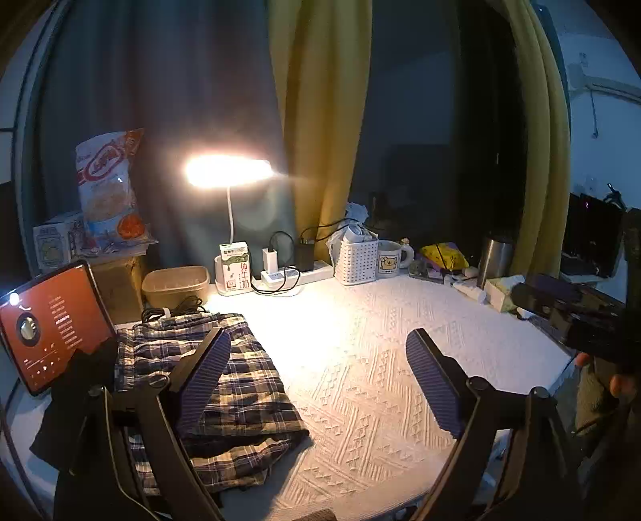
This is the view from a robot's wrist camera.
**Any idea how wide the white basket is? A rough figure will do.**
Side to side, the width of the white basket is about 4 inches.

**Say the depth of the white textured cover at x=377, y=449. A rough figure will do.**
The scene depth at the white textured cover at x=377, y=449 is 9 inches.

